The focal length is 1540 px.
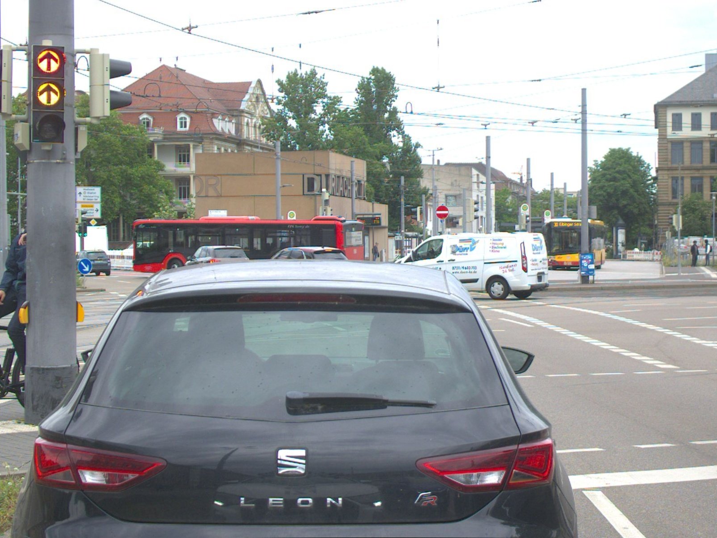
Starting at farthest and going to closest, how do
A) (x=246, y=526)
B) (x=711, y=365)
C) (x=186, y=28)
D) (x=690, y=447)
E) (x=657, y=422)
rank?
(x=186, y=28)
(x=711, y=365)
(x=657, y=422)
(x=690, y=447)
(x=246, y=526)

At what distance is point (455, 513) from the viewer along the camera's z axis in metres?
4.31

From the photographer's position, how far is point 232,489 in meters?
4.15

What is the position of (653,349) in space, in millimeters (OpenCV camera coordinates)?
(4571, 1240, 23767)

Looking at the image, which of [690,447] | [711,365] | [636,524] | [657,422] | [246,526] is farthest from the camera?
[711,365]

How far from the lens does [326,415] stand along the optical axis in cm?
432

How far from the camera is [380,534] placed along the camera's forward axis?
4.22 m

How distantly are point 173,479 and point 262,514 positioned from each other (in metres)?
0.26

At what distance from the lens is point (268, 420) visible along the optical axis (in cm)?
433

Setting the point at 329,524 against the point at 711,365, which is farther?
the point at 711,365

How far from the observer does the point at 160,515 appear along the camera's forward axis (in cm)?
424

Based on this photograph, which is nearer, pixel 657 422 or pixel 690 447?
pixel 690 447

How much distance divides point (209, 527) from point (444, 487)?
2.14ft

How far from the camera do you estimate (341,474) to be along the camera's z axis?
4.16 m

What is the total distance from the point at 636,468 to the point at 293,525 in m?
6.94

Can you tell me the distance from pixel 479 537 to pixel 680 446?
8.14 m

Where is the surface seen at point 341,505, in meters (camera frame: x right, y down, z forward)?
(-0.05, 0.64, 4.17)

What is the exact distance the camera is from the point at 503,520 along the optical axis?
4272mm

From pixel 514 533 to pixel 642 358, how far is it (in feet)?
59.7

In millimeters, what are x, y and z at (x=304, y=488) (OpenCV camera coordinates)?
(-149, 594, 4190)

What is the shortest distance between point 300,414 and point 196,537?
434 millimetres

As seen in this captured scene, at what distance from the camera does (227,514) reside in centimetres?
422

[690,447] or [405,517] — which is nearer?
[405,517]
